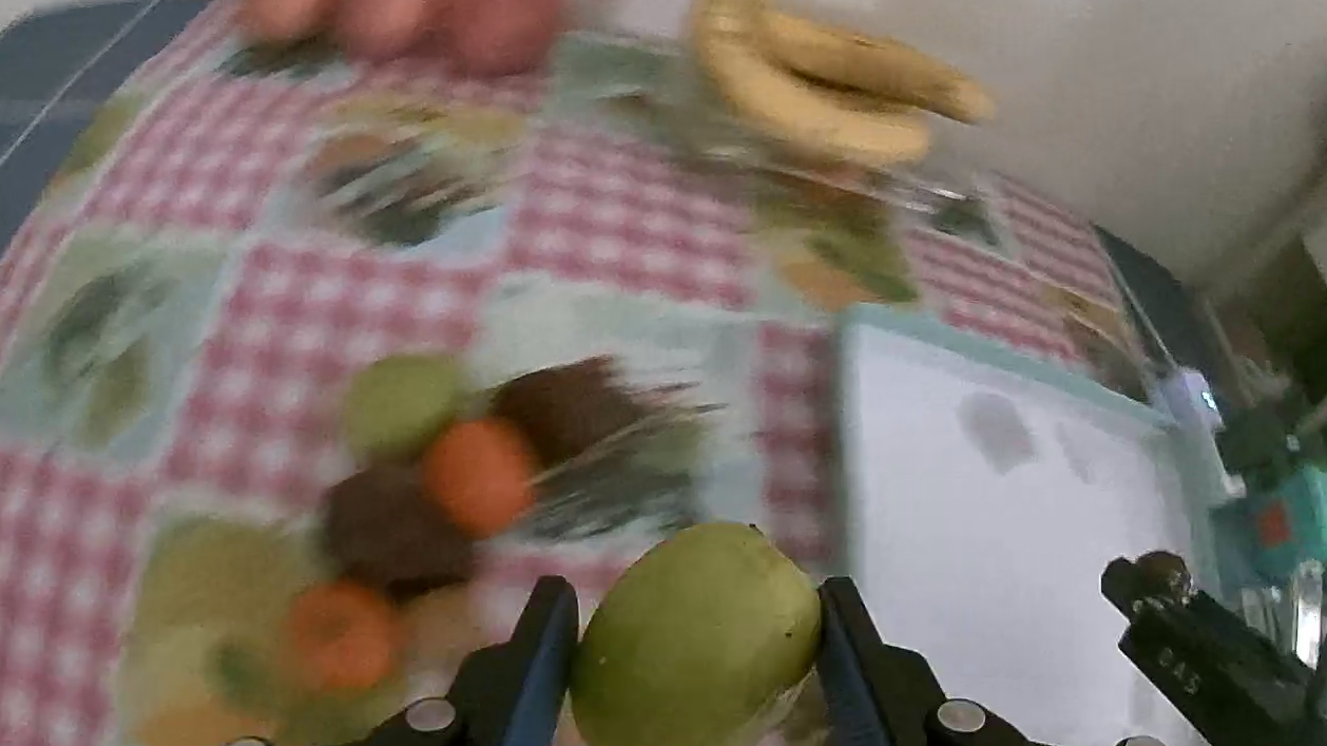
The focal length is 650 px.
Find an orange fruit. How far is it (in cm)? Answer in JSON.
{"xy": [478, 467], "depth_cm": 20.3}
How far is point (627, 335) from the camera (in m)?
0.28
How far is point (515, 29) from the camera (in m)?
0.32
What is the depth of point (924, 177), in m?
0.34
